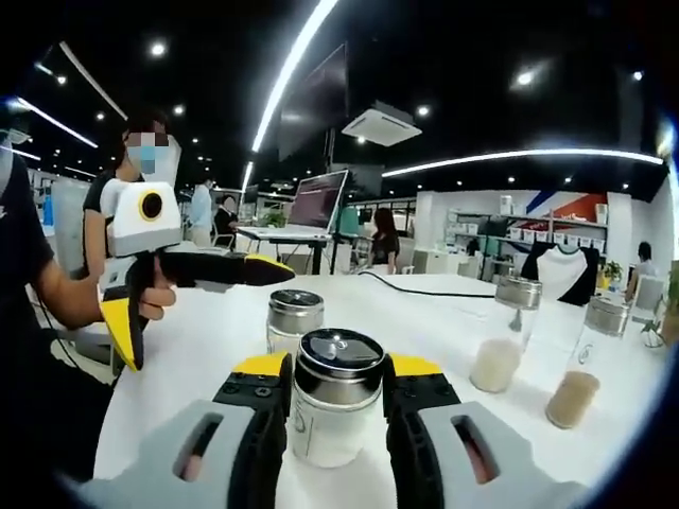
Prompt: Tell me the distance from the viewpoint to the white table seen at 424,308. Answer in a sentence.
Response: Seen from the camera, the white table seen at 424,308 lies at a depth of 466 millimeters.

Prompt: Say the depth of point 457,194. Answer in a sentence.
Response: As far as I can tell, point 457,194 is 5043 millimeters from the camera.

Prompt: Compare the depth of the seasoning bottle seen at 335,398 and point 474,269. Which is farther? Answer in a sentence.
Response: Ranking the seasoning bottle seen at 335,398 and point 474,269 by depth, the farther comes out as point 474,269.

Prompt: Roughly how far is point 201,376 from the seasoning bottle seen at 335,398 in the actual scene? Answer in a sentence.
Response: Point 201,376 and the seasoning bottle seen at 335,398 sit about 153 millimeters from each other.

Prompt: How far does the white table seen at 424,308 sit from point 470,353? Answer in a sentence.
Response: The white table seen at 424,308 lies at a distance from point 470,353 of about 214 millimeters.

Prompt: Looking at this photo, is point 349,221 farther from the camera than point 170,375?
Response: yes

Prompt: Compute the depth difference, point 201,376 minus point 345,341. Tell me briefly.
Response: Depth-wise, point 201,376 exceeds point 345,341 by 49 millimeters.

